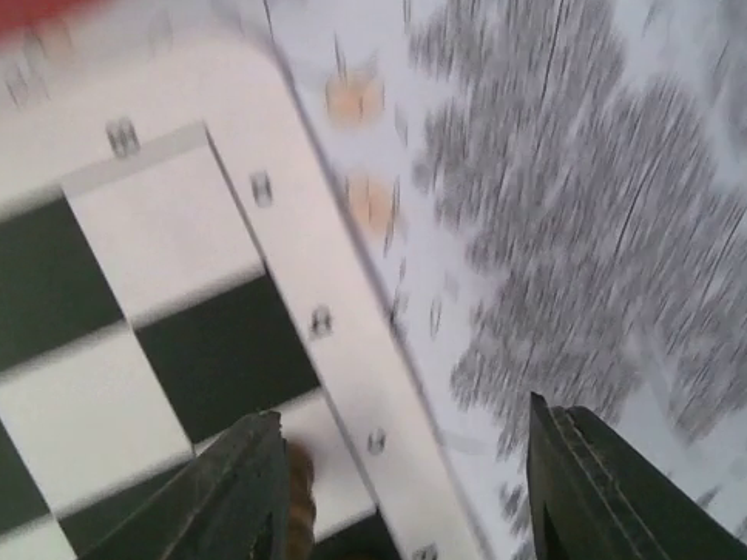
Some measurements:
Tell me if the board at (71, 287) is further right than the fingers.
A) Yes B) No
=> B) No
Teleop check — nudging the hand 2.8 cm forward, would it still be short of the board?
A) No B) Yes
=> B) Yes
